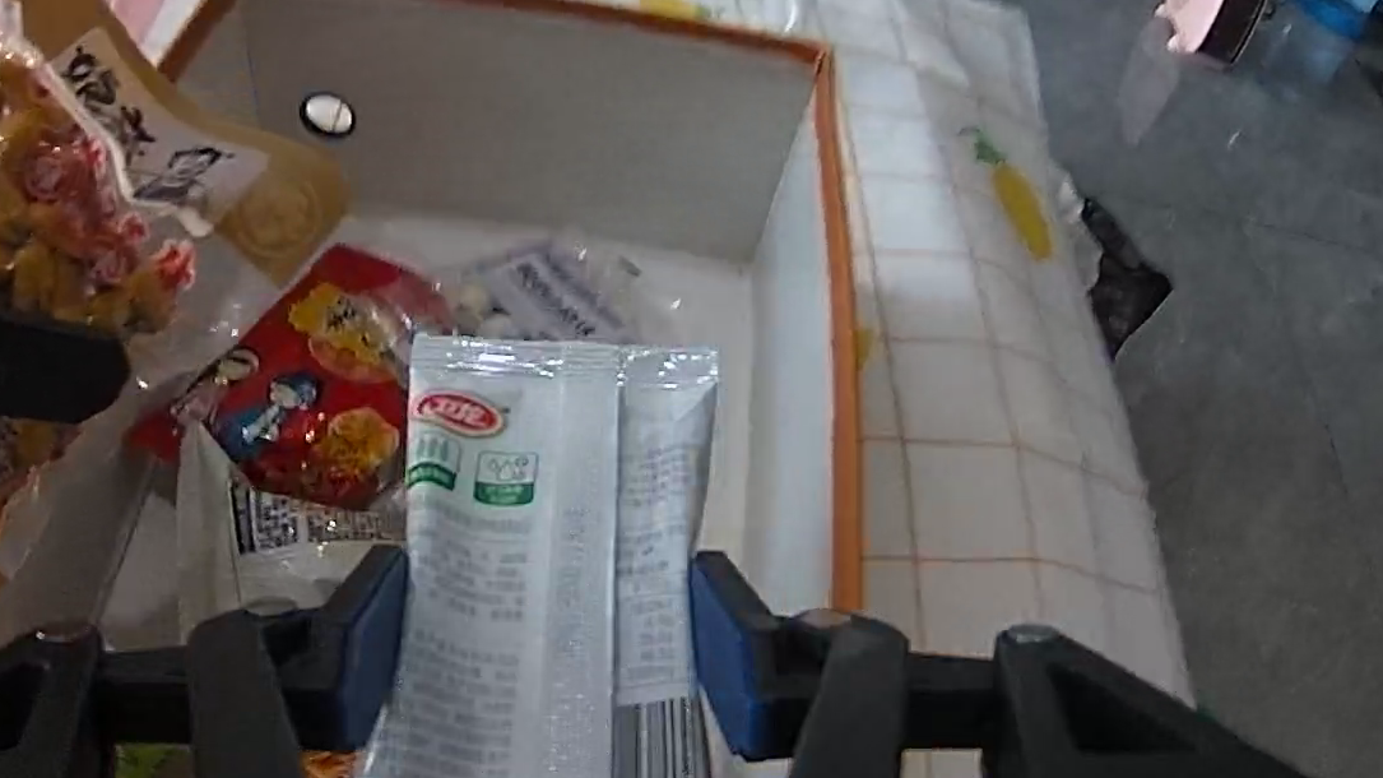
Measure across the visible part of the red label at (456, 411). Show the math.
Actual size: about 1.5 cm
Edges: (421, 398), (502, 428)
Size in the image = sqrt((502 - 421)^2 + (428 - 398)^2) = 86 px
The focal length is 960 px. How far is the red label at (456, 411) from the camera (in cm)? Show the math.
Distance from the camera = focal length * actual size / size in the image = 960 * 1.5 / 86 = 16.7 cm
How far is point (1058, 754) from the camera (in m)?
0.063
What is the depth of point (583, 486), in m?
0.153
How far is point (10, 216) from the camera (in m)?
0.165
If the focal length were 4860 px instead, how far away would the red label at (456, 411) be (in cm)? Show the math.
Distance from the camera = focal length * actual size / size in the image = 4860 * 1.5 / 86 = 84.8 cm
